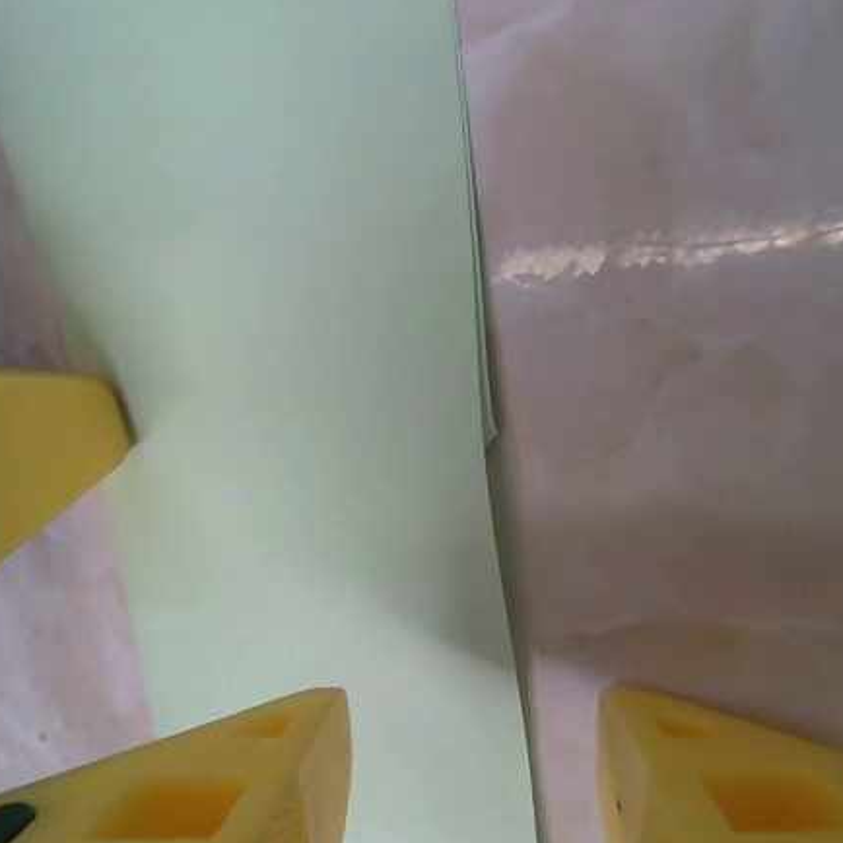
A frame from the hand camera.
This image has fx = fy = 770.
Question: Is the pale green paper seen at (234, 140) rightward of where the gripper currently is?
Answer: No.

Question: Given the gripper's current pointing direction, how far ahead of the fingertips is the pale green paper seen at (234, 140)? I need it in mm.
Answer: About 41 mm.

